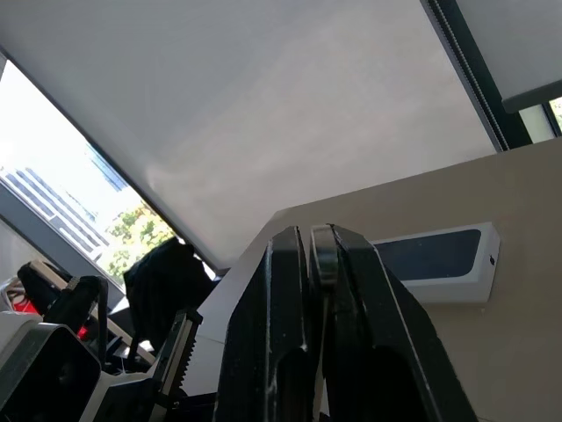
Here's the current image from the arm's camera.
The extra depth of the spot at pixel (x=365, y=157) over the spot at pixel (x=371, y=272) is 0.817 m.
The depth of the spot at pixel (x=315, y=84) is 0.836 m.
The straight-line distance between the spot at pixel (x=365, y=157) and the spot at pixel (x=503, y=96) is 0.331 m.
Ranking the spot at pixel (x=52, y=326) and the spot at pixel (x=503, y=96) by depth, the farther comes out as the spot at pixel (x=503, y=96).
